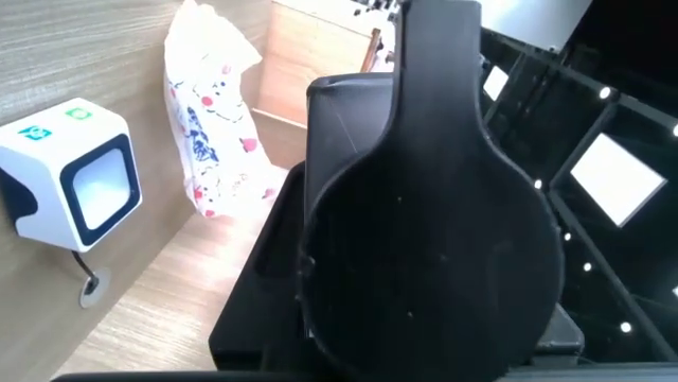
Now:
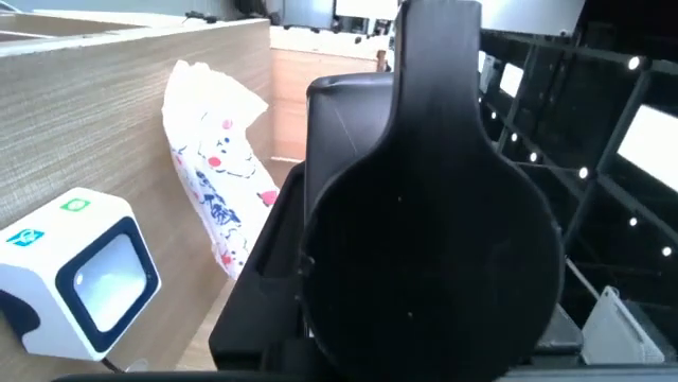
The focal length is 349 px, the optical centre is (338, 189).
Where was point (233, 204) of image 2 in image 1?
[215, 143]
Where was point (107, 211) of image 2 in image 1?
[107, 125]
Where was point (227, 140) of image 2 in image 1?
[223, 84]
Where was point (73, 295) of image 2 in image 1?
[71, 191]
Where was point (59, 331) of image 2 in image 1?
[54, 218]
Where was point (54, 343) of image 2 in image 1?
[46, 228]
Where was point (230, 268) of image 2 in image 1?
[200, 203]
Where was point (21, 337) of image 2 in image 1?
[15, 220]
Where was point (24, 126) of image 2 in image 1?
[44, 32]
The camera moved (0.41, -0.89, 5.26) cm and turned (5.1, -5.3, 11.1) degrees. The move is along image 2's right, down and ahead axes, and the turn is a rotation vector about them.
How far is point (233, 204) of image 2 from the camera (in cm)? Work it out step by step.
Match in image 1: (215, 143)
Lens distortion: small
Corrected for the turn = (215, 143) rotated by (-5.1, 5.3, -11.1) degrees = (247, 196)
Shift in x = 247 - 233 = 14 px
Pixels from centre = 247 - 338 = -91 px
Depth = (focal length · move right - pixels from centre · move ahead) / shift = (349 · 0.41 - (-91) · 5.26) / 14 = (143.09 - (-478.66)) / 14 = 621.75 / 14 = 44.4 cm
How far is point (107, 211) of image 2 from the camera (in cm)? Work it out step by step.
Match in image 1: (107, 125)
Lens distortion: small
Corrected for the turn = (107, 125) rotated by (-5.1, 5.3, -11.1) degrees = (148, 199)
Shift in x = 148 - 107 = 41 px
Pixels from centre = 148 - 338 = -190 px
Depth = (focal length · move right - pixels from centre · move ahead) / shift = (349 · 0.41 - (-190) · 5.26) / 41 = (143.09 - (-999.4)) / 41 = 1142.49 / 41 = 27.9 cm
